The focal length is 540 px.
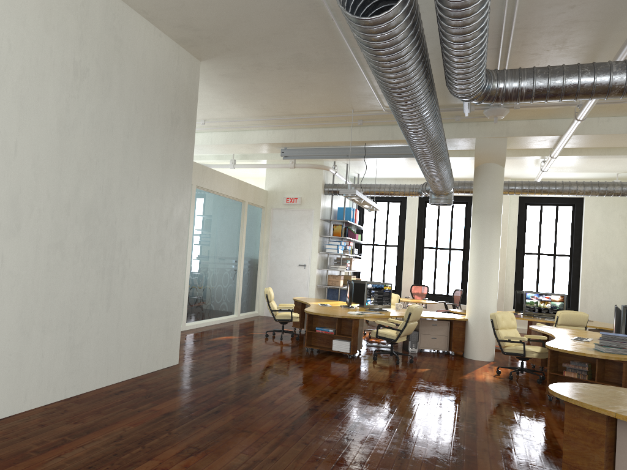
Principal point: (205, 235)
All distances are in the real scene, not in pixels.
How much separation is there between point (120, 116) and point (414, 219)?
43.1ft

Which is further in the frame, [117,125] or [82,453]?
[117,125]

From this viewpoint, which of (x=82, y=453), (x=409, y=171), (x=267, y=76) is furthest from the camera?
(x=409, y=171)

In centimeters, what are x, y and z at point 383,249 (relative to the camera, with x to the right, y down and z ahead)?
(762, 64, 2318)

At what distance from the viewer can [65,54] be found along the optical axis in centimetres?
542

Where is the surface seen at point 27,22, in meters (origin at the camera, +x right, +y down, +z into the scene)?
(-1.62, -1.94, 4.95)

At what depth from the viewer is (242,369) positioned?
25.5 ft

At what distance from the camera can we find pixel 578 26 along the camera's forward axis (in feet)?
19.8

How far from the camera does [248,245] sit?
14.4m

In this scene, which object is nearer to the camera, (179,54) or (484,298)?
(179,54)

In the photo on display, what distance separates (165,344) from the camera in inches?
295

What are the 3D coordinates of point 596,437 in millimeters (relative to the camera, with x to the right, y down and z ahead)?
(2869, 1487, 3978)

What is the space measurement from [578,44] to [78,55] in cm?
586

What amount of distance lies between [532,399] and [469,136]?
5049mm

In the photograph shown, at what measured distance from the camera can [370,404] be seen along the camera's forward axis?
6366 millimetres

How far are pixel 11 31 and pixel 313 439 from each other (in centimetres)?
456

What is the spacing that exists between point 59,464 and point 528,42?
687cm

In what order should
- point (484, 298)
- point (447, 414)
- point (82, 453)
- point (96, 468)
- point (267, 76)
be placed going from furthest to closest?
point (484, 298) → point (267, 76) → point (447, 414) → point (82, 453) → point (96, 468)

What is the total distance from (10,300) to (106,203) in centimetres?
168

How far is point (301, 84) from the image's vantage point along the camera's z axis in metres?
8.73

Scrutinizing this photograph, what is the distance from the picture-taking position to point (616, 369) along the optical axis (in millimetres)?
6809

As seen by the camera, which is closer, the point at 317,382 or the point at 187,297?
the point at 317,382

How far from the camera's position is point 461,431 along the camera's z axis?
5532 millimetres
